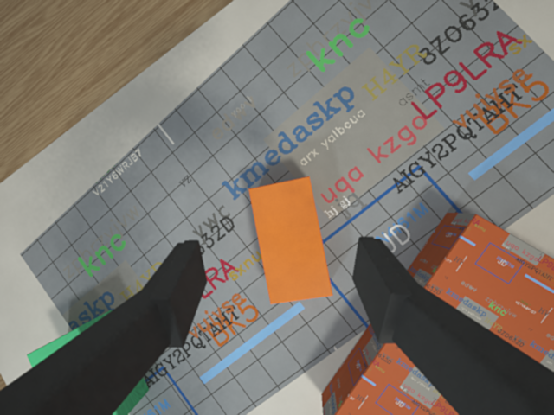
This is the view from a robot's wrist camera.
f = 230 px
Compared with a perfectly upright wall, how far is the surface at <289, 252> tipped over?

90°.

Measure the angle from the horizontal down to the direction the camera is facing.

82°.

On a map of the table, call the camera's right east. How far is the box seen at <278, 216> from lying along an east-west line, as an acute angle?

79°.

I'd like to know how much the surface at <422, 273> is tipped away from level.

90°.

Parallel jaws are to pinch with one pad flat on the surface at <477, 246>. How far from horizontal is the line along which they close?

90°.

